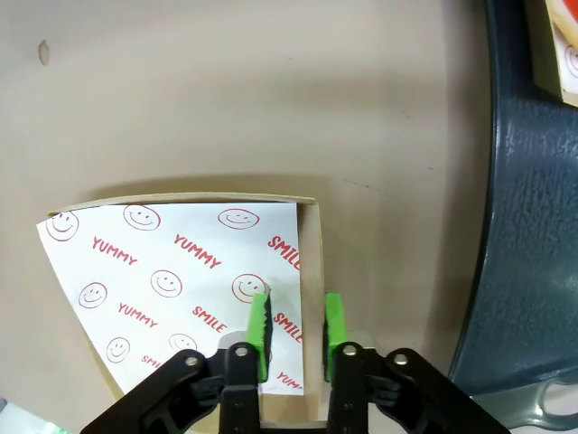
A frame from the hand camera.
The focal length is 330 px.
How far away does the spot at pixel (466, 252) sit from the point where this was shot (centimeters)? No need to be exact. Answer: The spot at pixel (466, 252) sits about 15 centimeters away.
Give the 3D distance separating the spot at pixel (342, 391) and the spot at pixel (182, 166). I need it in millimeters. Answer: Looks like 120 millimeters.
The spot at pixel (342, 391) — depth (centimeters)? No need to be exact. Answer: Around 8 centimeters.
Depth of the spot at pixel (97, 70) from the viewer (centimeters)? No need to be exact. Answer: Close to 14 centimeters.
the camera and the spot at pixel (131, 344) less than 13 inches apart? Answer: Yes
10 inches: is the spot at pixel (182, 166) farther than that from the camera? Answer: No
